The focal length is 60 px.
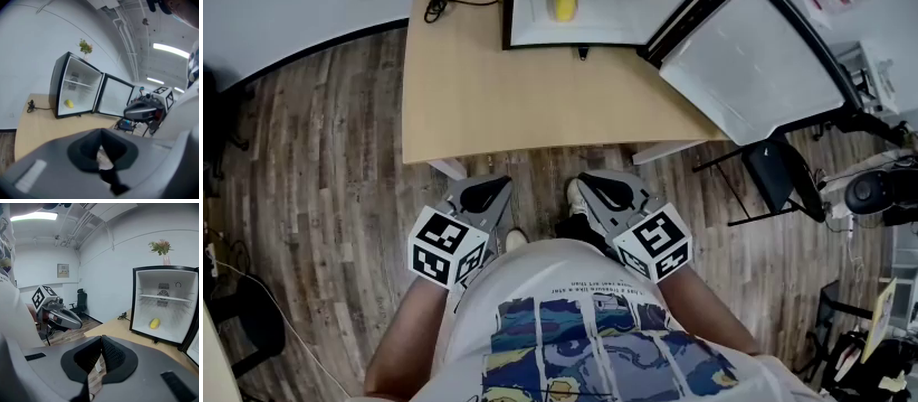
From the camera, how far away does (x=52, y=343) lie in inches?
43.63

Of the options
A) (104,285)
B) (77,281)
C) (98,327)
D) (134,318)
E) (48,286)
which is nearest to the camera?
(134,318)

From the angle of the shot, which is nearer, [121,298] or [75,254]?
[121,298]

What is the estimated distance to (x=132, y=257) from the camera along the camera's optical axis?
0.929 m

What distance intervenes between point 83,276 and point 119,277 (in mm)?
1544

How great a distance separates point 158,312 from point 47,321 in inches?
28.45

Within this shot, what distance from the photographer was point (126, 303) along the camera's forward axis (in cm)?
121.4

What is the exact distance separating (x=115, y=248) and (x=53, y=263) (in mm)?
2124

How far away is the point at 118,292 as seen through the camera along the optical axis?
51.75 inches

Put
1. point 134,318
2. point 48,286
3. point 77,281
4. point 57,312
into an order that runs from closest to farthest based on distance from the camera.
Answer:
1. point 57,312
2. point 134,318
3. point 48,286
4. point 77,281

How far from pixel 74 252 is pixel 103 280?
202.0 centimetres

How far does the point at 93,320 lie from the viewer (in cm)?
223.9

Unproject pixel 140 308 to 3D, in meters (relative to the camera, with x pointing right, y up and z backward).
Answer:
(0.346, -0.046, -0.473)

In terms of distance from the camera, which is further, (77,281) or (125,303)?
(77,281)

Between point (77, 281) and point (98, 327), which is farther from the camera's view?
point (77, 281)

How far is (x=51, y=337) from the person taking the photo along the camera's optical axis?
1.268 metres

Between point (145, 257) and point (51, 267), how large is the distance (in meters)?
2.690

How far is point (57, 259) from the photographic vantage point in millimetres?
1843

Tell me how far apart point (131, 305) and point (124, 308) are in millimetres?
149

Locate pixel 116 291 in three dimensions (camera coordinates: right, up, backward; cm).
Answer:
(37.0, 24.4, -134.9)

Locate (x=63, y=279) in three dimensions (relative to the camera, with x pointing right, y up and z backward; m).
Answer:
(-1.351, 0.854, -2.136)

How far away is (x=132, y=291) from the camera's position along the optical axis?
42.57 inches

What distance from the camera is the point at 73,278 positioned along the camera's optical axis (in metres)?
2.372
